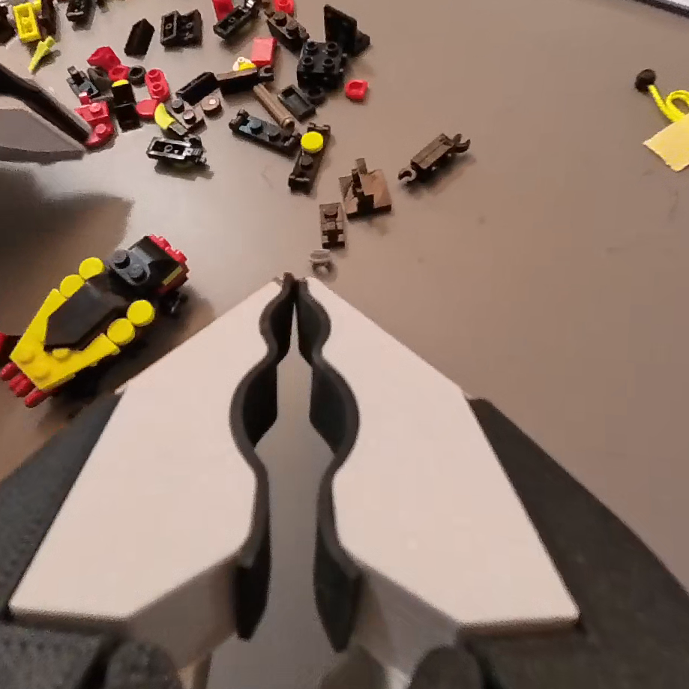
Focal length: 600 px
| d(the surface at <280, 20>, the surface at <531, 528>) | 232 millimeters |
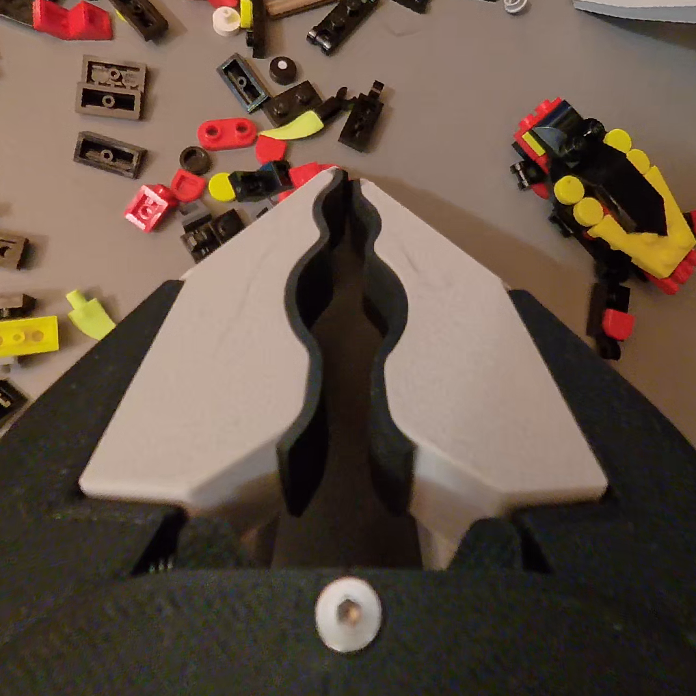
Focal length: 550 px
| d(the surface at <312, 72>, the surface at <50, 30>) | 71 millimeters |
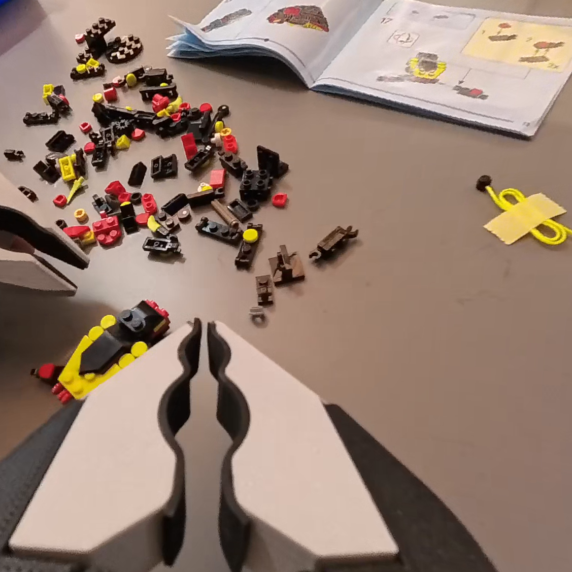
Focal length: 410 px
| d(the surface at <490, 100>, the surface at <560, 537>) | 235 millimeters |
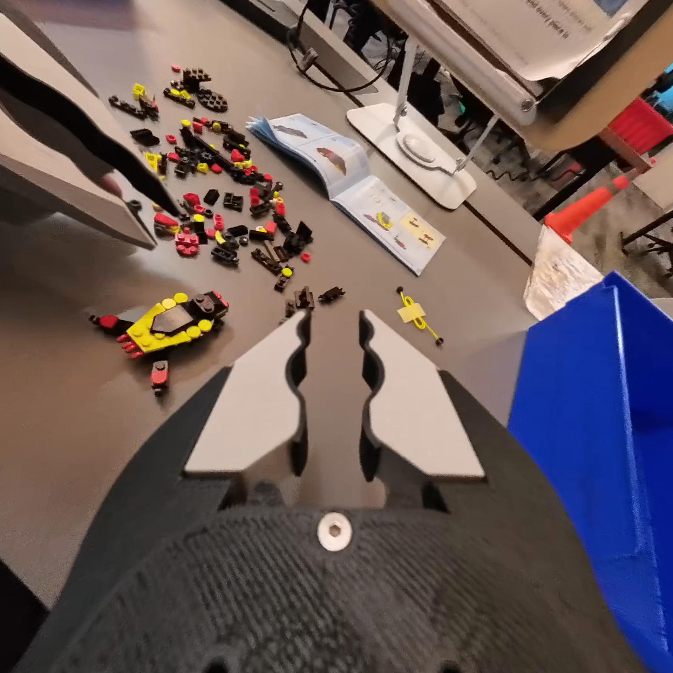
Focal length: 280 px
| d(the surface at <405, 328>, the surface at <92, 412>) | 244 millimeters |
